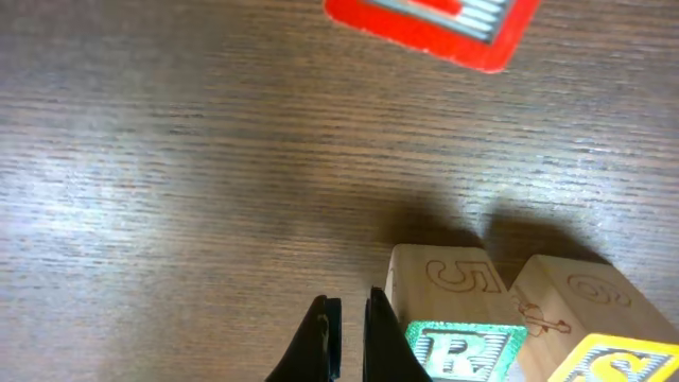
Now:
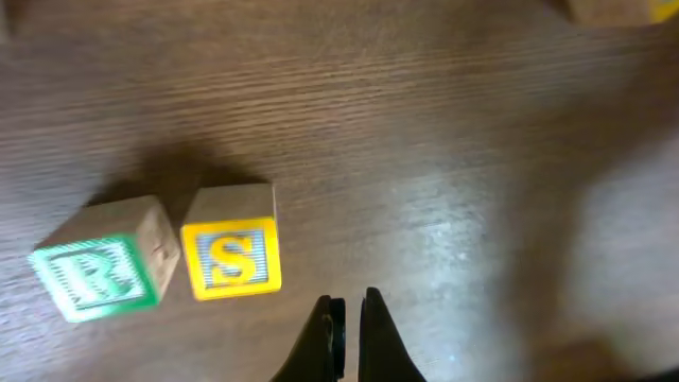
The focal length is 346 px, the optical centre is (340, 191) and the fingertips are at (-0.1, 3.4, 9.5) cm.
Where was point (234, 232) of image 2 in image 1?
[635, 351]
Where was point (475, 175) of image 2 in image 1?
out of view
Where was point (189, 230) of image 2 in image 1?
[591, 338]
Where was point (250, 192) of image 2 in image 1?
[608, 279]
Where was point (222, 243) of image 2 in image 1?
[613, 358]
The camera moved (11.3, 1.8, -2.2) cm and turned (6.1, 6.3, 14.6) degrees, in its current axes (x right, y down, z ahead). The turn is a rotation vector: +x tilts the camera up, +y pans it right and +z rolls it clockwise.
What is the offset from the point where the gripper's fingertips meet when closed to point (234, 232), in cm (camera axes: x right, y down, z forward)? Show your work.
Match in image 1: (635, 351)
Lens distortion: small
Without the rotation = (635, 351) rotated by (-6.1, -6.3, -14.6) degrees = (618, 308)
Parallax in x = 618 − 234 = 384 px
Pixels from centre = 618 − 340 = 278 px
Depth = (focal length × move right − pixels from centre × move ahead) / parallax = (346 × 11.3 − 278 × (-2.2)) / 384 = (3909.8 − (-611.6)) / 384 = 4521.4 / 384 = 11.8 cm
Right of the camera = (x − centre x) × depth / focal length = (234 − 340) × 11.8 / 346 = -3.6 cm
Down from the camera = (y − centre y) × depth / focal length = (232 − 191) × 11.8 / 346 = 1.4 cm
Offset = (right, down, depth) − fingertips = (-3.6, 1.4, 11.8) − (-0.1, 3.4, 9.5) = (-3.5, -2.0, 2.3) cm
Between the fingers? no
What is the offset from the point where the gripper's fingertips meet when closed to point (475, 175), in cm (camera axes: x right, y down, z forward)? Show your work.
Match in image 1: out of view, so can't triangulate
Depth ≈ 16.0 cm
Right of the camera = (x − centre x) × depth / focal length = (475 − 340) × 16.0 / 346 = 6.2 cm
Down from the camera = (y − centre y) × depth / focal length = (175 − 191) × 16.0 / 346 = -0.7 cm
Offset = (right, down, depth) − fingertips = (6.2, -0.7, 16.0) − (-0.1, 3.4, 9.5) = (6.3, -4.1, 6.5) cm
Between the fingers? no
